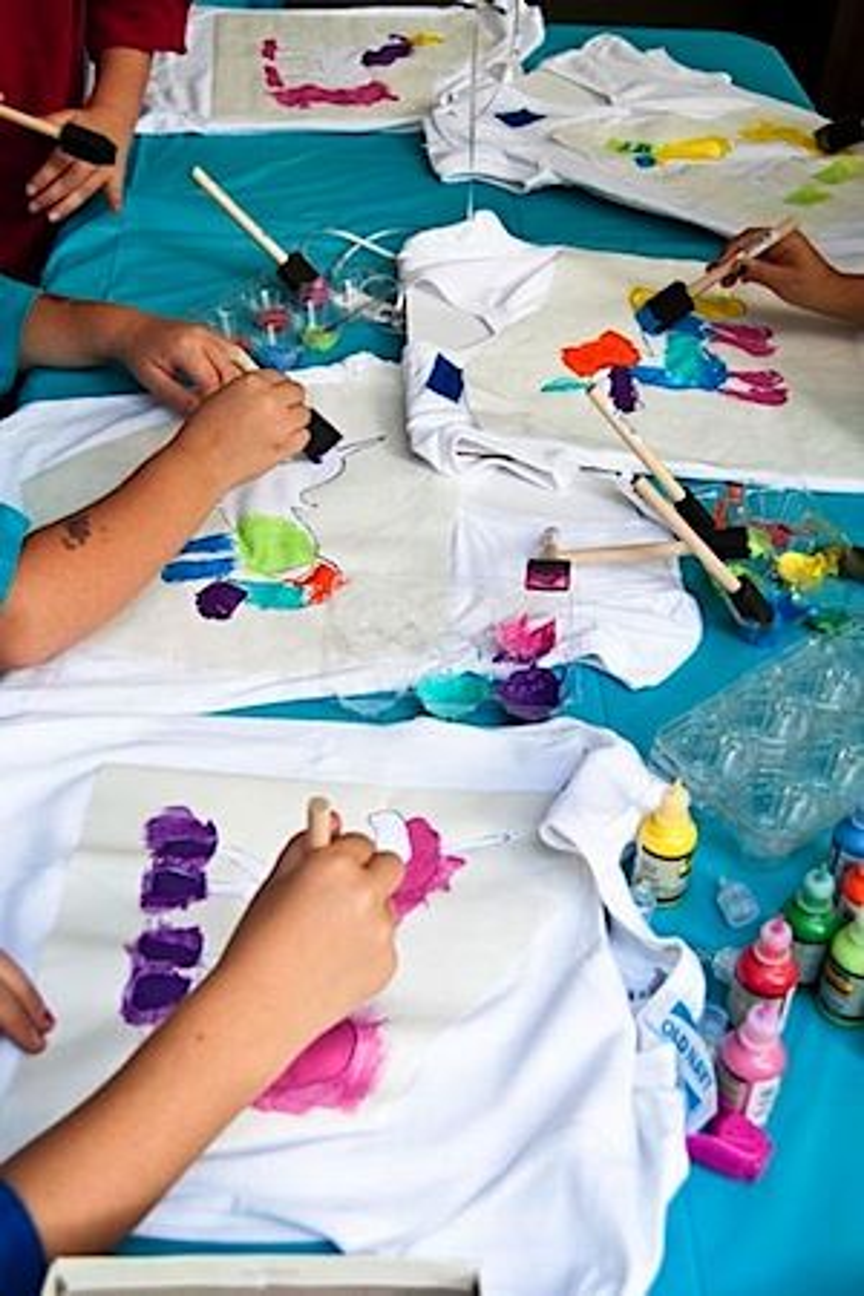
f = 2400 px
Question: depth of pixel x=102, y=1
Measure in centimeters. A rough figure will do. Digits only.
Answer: 199

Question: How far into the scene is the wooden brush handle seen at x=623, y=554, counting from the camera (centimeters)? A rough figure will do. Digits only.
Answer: 146

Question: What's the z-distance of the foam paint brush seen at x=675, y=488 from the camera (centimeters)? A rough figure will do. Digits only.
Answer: 148

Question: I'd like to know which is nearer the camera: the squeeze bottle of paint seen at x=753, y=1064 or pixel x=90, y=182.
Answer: squeeze bottle of paint seen at x=753, y=1064

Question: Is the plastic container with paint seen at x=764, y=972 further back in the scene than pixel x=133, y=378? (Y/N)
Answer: N

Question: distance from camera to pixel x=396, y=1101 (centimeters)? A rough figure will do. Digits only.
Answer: 115

